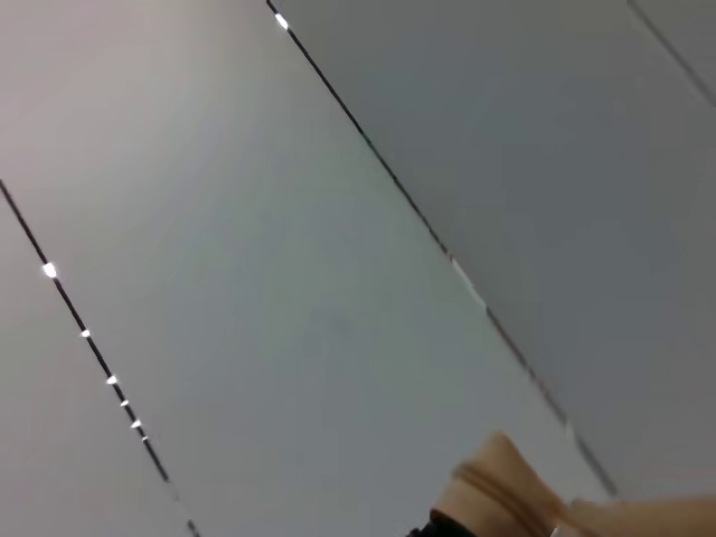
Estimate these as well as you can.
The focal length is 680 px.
Pixel [577, 493] appears at a camera distance of 31.9in.
From the viewpoint, pixel [511, 254] is farther than pixel [669, 303] by approximately 5.7in.
The estimated depth of pixel [415, 205] from the camera is 33.8in.
